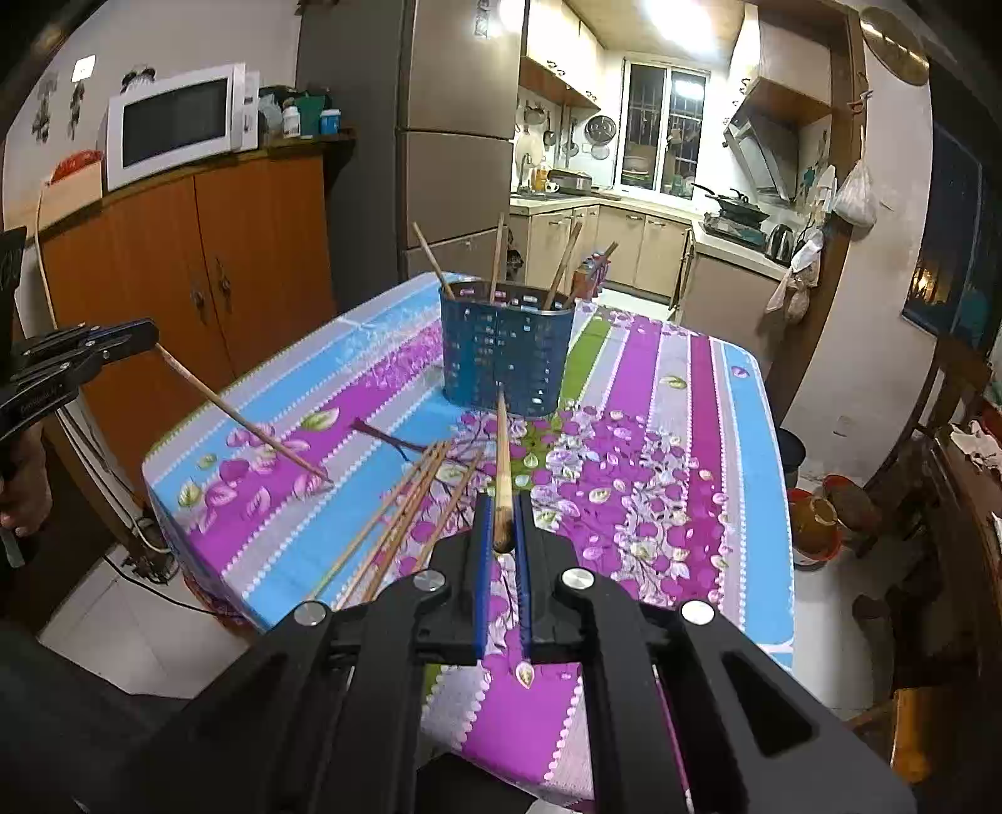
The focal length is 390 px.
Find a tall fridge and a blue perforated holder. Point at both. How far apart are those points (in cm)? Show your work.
Tall fridge: pixel (405, 97), depth ~ 73.3 cm
Blue perforated holder: pixel (509, 343), depth ~ 41.1 cm
Offset in the image plane ~ 80.5 cm
Depth offset = 73.3 - 41.1 = 32.2 cm
Total distance = sqrt(offset in the image plane**2 + depth offset**2) = sqrt(80.5**2 + 32.2**2) = 86.7 cm
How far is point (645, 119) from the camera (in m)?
2.605
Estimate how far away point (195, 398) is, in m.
0.765
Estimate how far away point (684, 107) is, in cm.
238.0
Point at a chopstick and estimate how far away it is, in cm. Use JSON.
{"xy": [446, 287], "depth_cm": 42.2}
